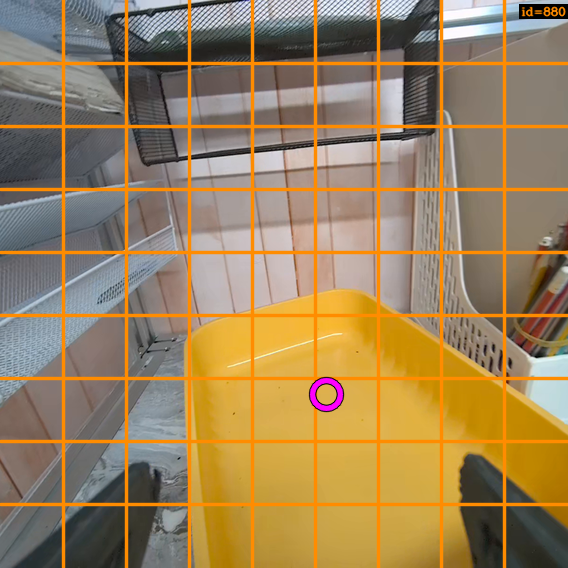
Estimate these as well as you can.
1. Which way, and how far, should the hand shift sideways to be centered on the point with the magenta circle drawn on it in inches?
0.9 inches right
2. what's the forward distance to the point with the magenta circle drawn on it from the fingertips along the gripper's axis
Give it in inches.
about 8.4 inches
